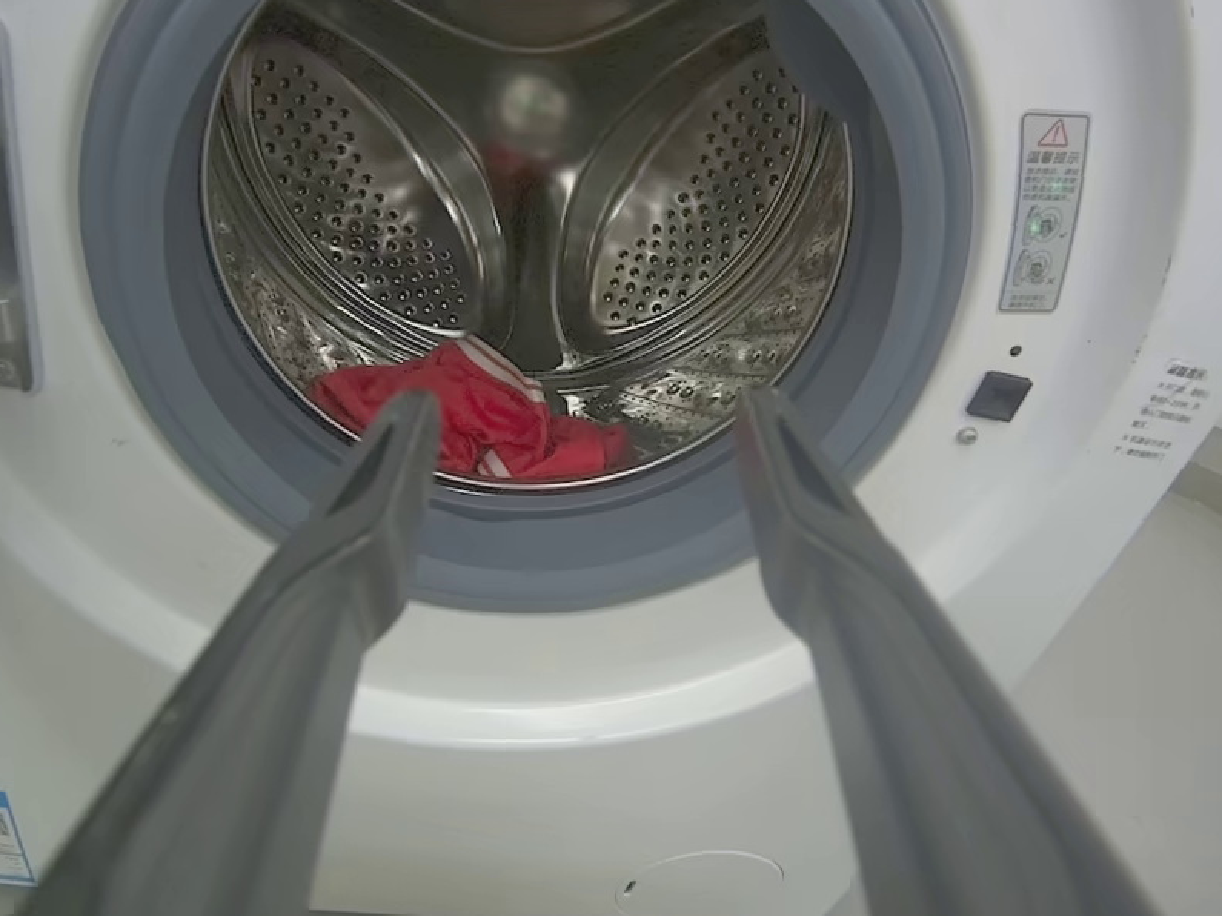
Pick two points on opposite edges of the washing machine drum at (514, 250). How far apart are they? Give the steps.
Physical size: about 33.4 cm
Edges: (96, 293), (971, 204)
Size in pixels = sqrt((971 - 96)^2 + (293 - 204)^2) = 880 px
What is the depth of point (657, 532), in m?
0.385
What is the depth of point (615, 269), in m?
0.703
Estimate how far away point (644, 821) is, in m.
0.454
